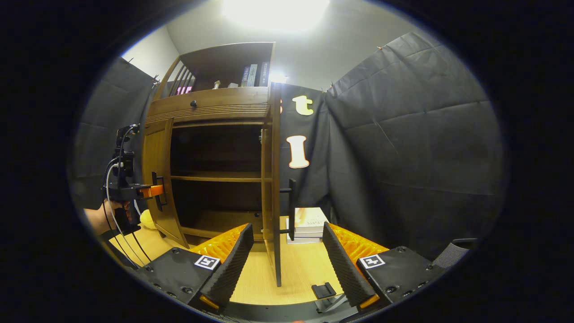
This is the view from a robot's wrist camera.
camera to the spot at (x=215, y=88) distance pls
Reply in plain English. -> Roughly 65.0cm from the viewpoint.
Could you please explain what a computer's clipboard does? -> It temporarily holds copied or cut data so that it can be pasted elsewhere.
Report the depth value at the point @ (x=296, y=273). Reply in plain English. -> 38.9cm from the camera.
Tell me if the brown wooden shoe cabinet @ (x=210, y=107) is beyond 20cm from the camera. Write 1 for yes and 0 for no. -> 1
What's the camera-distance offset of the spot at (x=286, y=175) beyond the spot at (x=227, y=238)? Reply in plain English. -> Looks like 117.9cm.
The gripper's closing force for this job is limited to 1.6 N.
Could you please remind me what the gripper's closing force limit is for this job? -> The closing force limit is 1.6 N.
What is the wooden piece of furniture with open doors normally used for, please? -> Storing things
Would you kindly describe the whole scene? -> A brown wooden cabinet stands with its doors open, showing shelves inside, and some books sit on its upper level. Dark cloth hangs around the area, with light-coloured letters on it, and a bright light shines overhead. A gripper with dark and orange fingers reaches in from the bottom, and another gripper is near the left door.
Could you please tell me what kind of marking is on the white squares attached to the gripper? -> Black-and-white square marker patterns
